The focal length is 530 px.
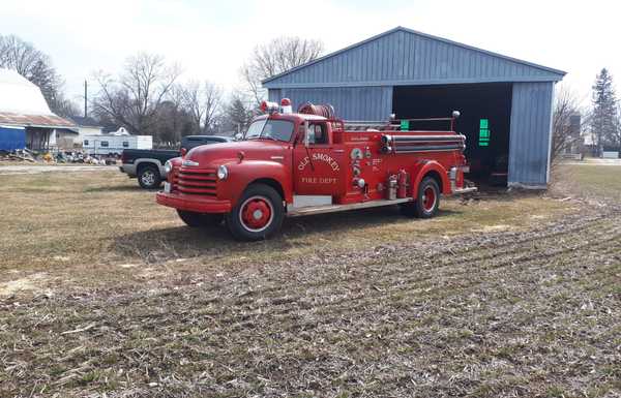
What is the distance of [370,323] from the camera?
475 centimetres

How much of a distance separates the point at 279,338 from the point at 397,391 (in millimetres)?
1205

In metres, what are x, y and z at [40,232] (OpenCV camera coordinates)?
(-4.52, 0.55, 8.95)

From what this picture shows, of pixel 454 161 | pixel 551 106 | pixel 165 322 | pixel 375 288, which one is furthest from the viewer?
pixel 551 106

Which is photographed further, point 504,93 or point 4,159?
point 4,159

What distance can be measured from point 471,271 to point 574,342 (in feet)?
7.47

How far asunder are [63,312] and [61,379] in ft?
4.76

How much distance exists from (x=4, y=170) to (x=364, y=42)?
19806mm

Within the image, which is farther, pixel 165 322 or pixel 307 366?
pixel 165 322

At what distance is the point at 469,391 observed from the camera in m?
3.51

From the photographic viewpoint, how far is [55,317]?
4758mm

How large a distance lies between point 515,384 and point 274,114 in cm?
681

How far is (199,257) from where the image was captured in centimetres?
729

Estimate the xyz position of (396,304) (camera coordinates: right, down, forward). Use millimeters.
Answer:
(851, 1040, 5262)

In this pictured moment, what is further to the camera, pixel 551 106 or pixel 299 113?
pixel 551 106

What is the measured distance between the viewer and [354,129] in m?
10.8

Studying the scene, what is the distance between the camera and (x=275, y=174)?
8.41 meters

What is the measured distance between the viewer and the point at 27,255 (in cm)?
719

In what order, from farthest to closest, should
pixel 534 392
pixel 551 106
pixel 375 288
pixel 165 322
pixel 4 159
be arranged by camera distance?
pixel 4 159
pixel 551 106
pixel 375 288
pixel 165 322
pixel 534 392

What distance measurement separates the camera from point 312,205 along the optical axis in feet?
30.1

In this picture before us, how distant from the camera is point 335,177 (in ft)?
30.5

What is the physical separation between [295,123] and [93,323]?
17.5 feet

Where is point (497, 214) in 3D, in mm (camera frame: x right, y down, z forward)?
(4149, 345, 11867)
